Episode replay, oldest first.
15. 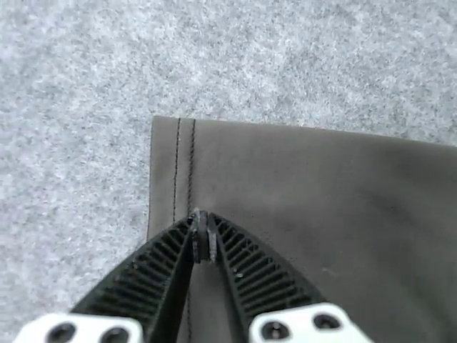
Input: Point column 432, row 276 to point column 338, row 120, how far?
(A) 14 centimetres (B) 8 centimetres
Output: (B)
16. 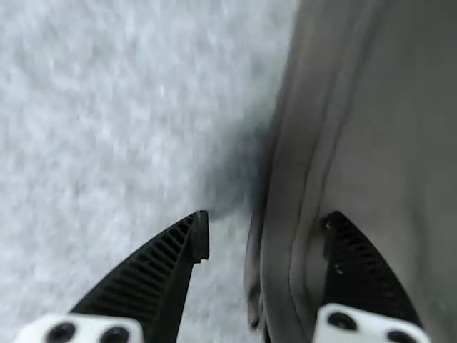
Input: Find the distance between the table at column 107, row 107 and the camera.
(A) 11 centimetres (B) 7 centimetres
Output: (A)
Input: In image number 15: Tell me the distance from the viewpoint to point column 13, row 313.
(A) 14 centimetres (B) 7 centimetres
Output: (A)
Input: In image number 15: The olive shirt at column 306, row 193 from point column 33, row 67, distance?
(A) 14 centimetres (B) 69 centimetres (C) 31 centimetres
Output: (A)
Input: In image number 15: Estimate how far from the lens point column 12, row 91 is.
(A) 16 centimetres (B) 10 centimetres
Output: (A)
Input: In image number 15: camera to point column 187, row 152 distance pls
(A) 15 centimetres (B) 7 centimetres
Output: (A)
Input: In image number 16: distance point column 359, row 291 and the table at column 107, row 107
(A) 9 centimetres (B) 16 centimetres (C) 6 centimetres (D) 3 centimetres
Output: (A)
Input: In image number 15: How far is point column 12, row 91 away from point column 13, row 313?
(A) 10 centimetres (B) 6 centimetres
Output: (A)
